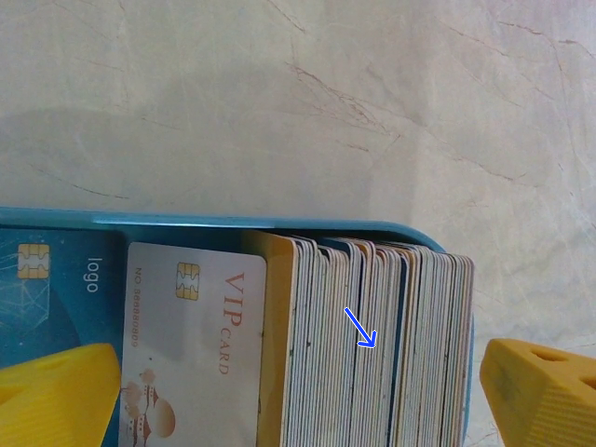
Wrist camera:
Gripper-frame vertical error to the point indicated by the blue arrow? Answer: 0.5 cm up
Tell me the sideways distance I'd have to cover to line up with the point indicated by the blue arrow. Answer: 1.8 cm right
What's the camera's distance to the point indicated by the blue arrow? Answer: Approx. 9.2 cm
